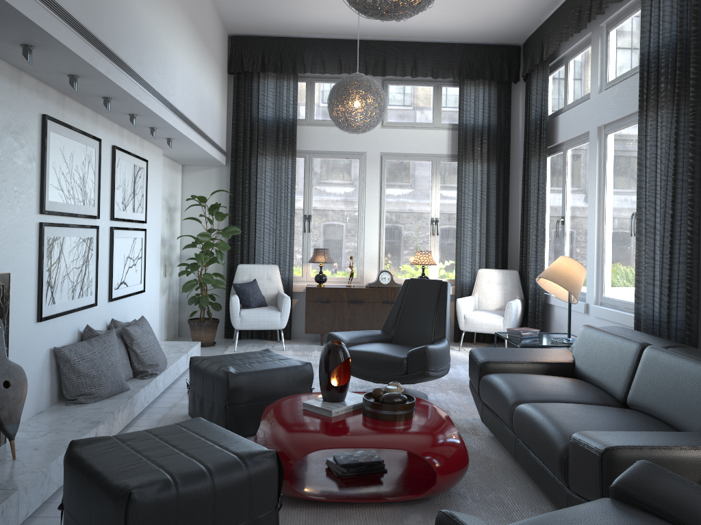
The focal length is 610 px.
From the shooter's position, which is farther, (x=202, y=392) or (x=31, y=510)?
(x=202, y=392)

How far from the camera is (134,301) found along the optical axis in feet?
15.7

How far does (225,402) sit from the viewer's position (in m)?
3.29

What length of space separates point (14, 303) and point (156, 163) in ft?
8.44

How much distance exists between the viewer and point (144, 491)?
1.76 meters

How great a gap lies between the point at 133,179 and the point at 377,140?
2.96 meters

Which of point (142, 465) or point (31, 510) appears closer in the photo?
point (142, 465)

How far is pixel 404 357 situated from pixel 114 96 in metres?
2.34

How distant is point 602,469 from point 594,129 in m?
3.71

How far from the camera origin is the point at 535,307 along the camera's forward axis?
19.9ft

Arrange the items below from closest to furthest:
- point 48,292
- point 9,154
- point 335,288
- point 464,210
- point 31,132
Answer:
point 9,154 → point 31,132 → point 48,292 → point 335,288 → point 464,210

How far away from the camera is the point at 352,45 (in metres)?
6.58

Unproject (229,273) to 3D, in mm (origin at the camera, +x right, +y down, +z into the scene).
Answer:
(-1309, 386, 6571)

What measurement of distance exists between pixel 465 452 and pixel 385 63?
16.1ft

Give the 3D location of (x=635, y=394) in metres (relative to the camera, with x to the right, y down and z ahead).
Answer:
(1.35, 0.74, 2.87)

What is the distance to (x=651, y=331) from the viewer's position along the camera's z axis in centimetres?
393

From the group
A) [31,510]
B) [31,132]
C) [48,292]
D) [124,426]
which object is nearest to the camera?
[31,510]

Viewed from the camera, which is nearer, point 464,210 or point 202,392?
point 202,392

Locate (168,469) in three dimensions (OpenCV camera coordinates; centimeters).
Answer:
(-57, 72, 188)

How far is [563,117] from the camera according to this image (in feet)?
18.9

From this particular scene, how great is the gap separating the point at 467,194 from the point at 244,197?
2428mm

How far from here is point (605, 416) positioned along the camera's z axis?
8.54 ft

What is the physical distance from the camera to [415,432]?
8.41 ft
